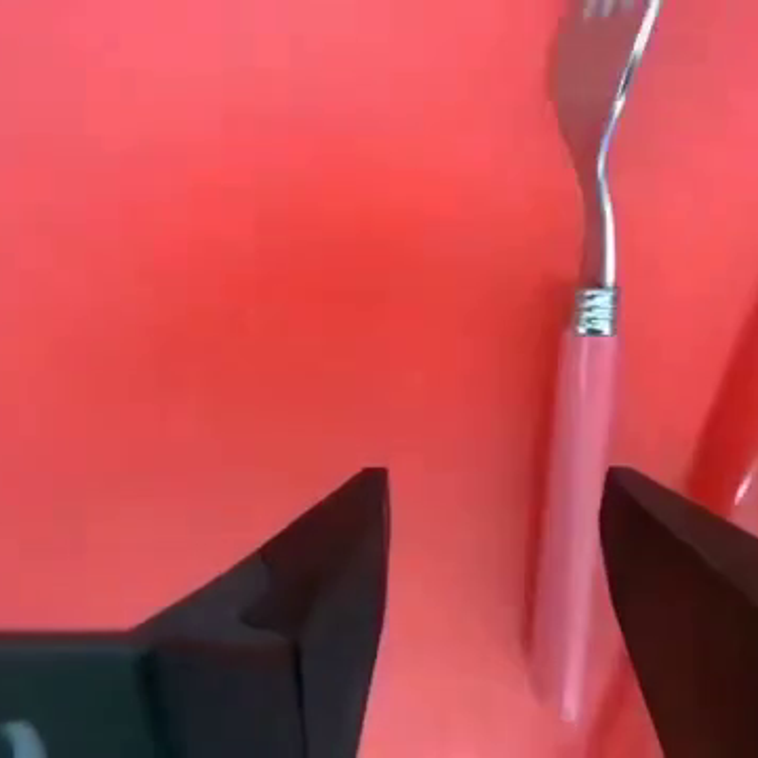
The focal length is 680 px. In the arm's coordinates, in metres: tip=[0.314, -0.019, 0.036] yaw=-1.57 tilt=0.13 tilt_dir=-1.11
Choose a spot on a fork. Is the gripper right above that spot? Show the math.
Fork: pixel (603, 34)
Spot straight below the gripper: (458, 418)
Error right in the picture ≈ 0.026 m
Error up in the picture ≈ 0.076 m
Picture right, in the arm's axes = (cos(yaw), sin(yaw)) = (cos(-1.57), sin(-1.57)) = (0.001, -1.000)
Picture up, in the arm's axes = (-sin(yaw), cos(yaw)) = (1.000, 0.001)
Move = error right * picture right + error up * picture up = 0.026 * (0.001, -1.000) + 0.076 * (1.000, 0.001) = (0.076, -0.026) m
New position = tip + move = (0.314, -0.019) + (0.076, -0.026) = (0.390, -0.045) m
Length of the move = sqrt(0.076^2 + (-0.026)^2) = 0.080 m
Lined up (within 0.02 m)? 0.080 >= 0.02, so no
